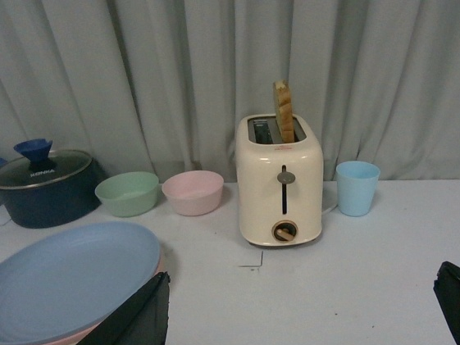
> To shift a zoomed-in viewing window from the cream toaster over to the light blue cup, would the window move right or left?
Right
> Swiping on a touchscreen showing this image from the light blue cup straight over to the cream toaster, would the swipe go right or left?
Left
